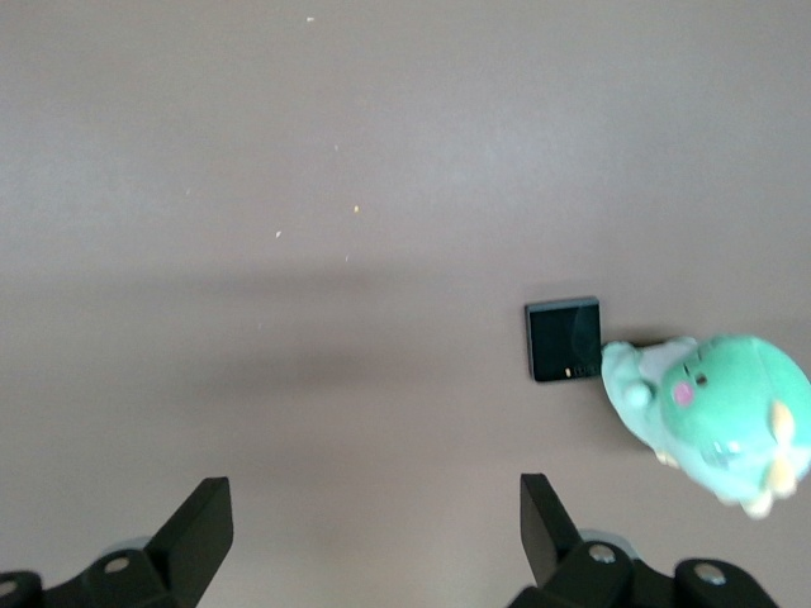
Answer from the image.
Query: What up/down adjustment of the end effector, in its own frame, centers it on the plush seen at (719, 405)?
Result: down 3.1 centimeters
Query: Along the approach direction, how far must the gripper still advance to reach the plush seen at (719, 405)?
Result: 17.5 centimeters
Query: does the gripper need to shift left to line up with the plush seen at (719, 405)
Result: no
